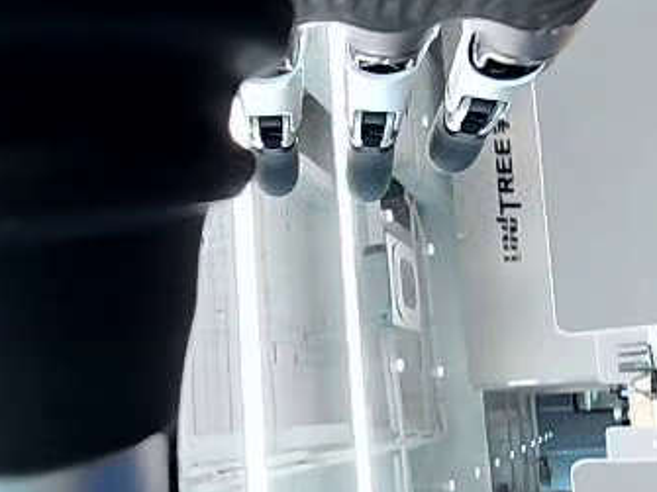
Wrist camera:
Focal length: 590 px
Who's farther from the camera here, the surface at [6, 271] or the surface at [577, 267]?
The surface at [577, 267].
I'd like the distance from the camera to the surface at [128, 24]. Roughly is fine.
Approximately 0.05 metres.
Please compute the straight-line distance between the surface at [577, 267] and the surface at [128, 24]. Roughly is fine.
Approximately 1.17 metres.
If you measured from the camera, would the surface at [122, 453] or the surface at [475, 89] be closer?
The surface at [122, 453].
Could you estimate how far the surface at [36, 263] is from the camera? Roughly is fine.
Approximately 0.05 metres.
Estimate the distance between the camera and the surface at [183, 328]. Roughly is fine.
Approximately 0.06 metres.
